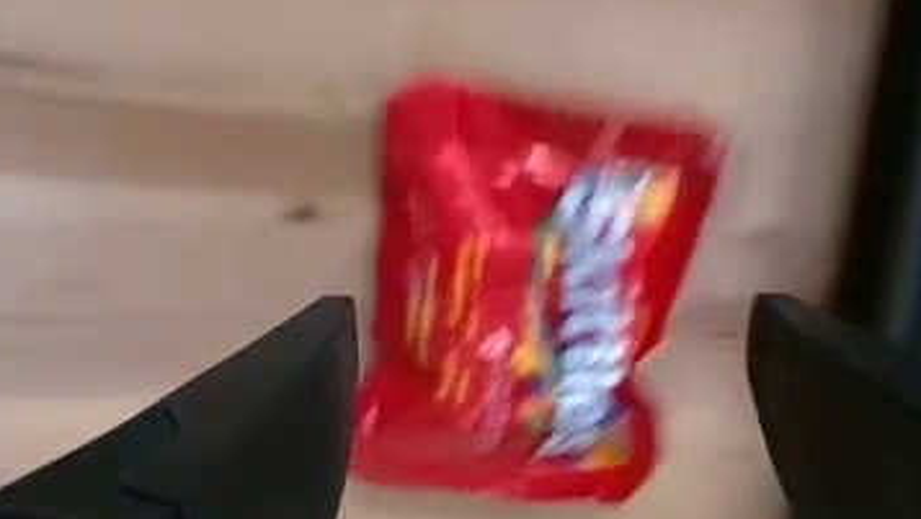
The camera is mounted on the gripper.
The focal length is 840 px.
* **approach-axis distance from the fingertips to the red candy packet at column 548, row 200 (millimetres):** 62
